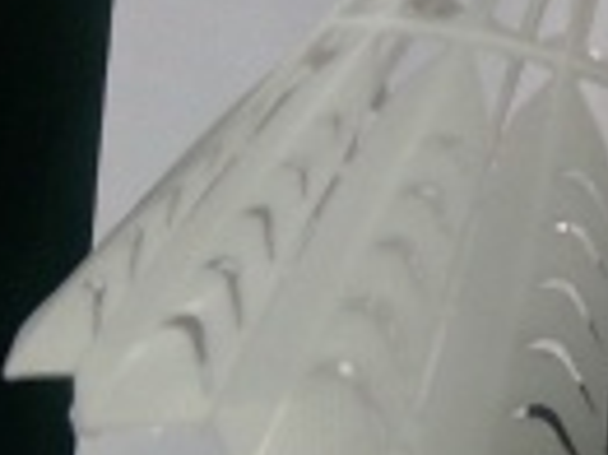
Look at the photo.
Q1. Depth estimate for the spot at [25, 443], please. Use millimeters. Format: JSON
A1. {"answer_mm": 256}

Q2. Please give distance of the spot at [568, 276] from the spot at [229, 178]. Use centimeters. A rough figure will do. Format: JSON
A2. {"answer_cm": 2}

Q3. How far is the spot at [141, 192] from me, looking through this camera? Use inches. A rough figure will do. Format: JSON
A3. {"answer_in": 8}

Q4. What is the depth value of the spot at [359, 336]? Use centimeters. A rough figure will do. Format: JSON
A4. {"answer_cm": 6}

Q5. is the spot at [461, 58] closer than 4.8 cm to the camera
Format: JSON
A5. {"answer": false}

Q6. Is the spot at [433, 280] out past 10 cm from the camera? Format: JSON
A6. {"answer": false}

